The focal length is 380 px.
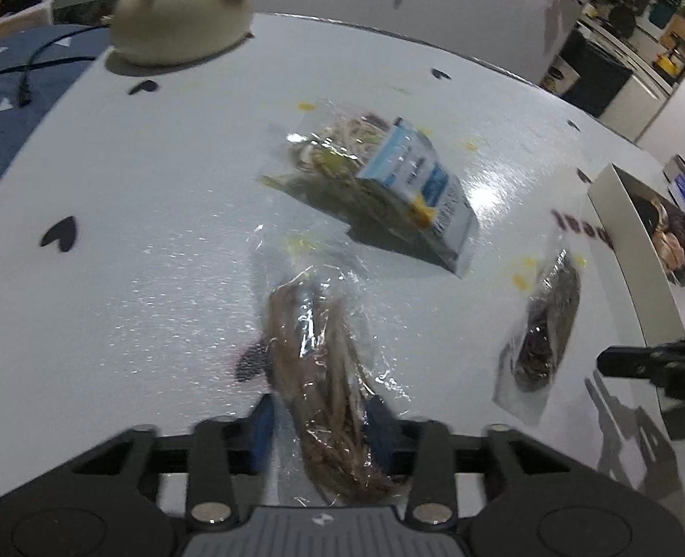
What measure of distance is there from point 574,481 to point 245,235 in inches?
8.07

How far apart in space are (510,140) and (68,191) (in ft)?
1.42

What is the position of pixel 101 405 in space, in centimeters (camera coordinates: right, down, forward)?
(-11.7, 5.9, 14.7)

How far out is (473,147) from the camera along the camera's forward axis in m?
0.34

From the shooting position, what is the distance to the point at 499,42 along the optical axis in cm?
98.0

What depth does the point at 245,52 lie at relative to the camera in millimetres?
354

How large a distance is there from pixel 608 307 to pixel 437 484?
1.007ft

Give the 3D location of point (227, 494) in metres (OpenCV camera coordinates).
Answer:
(-0.022, 0.042, 0.061)

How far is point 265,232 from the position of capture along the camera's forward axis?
0.22 meters

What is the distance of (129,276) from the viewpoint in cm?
18.7

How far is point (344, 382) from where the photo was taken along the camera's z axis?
0.513 ft

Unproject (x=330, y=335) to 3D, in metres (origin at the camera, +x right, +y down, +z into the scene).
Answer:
(-0.005, 0.026, 0.167)

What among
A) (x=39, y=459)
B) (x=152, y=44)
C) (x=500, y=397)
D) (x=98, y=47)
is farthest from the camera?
(x=98, y=47)

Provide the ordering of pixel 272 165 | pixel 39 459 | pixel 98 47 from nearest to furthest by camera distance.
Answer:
pixel 39 459, pixel 272 165, pixel 98 47

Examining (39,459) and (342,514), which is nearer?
(342,514)

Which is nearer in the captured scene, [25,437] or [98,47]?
[25,437]

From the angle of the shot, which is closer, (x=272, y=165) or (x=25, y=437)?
(x=25, y=437)

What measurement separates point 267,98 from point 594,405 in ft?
1.21

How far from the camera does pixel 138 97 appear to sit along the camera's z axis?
27.6 centimetres

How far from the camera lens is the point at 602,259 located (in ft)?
1.02

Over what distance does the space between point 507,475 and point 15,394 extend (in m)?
0.22

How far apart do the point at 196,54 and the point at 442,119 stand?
262 mm

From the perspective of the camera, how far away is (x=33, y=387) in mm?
139
